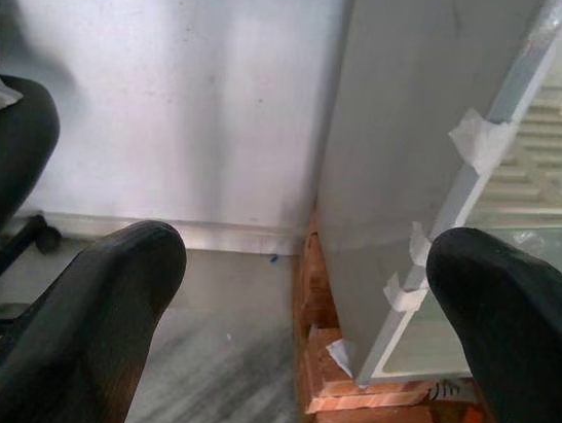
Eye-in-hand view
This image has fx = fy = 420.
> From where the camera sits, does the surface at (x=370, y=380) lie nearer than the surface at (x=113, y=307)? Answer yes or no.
No
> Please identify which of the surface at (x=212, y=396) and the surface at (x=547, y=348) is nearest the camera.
The surface at (x=547, y=348)
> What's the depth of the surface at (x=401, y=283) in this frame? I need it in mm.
449 mm
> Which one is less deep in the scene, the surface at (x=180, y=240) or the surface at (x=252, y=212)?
The surface at (x=180, y=240)
